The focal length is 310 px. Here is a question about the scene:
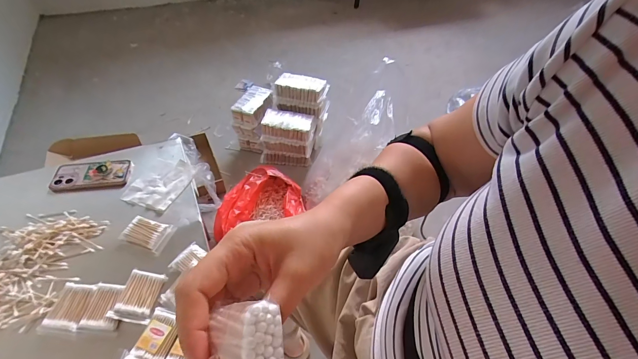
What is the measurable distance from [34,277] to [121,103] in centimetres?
134.4

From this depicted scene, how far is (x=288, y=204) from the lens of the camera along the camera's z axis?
1126 millimetres

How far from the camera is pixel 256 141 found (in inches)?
54.85

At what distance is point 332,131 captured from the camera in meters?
1.518

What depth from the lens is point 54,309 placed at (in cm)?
52.5

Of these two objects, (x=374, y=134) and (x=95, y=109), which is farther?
(x=95, y=109)

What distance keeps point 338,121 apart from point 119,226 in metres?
1.064

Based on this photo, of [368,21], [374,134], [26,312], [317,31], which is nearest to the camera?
[26,312]

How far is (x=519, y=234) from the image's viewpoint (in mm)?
194

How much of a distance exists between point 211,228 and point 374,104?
741 mm

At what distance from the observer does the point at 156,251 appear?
62.5 centimetres

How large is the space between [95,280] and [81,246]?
95 mm

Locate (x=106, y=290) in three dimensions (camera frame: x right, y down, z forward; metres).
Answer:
(-0.373, 0.195, 0.548)

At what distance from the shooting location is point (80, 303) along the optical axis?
533 mm

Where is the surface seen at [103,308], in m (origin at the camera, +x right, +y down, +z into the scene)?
(-0.366, 0.219, 0.530)

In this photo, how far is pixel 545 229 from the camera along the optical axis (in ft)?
0.608

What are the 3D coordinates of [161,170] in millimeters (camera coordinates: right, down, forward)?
(-388, -23, 766)

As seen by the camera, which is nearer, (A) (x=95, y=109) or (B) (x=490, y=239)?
(B) (x=490, y=239)

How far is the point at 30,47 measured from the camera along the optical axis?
1830 mm

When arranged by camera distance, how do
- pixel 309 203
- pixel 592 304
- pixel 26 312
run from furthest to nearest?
1. pixel 309 203
2. pixel 26 312
3. pixel 592 304

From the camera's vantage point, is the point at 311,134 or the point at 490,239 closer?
the point at 490,239

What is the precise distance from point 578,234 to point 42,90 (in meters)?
2.235

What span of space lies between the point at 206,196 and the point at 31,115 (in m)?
1.031
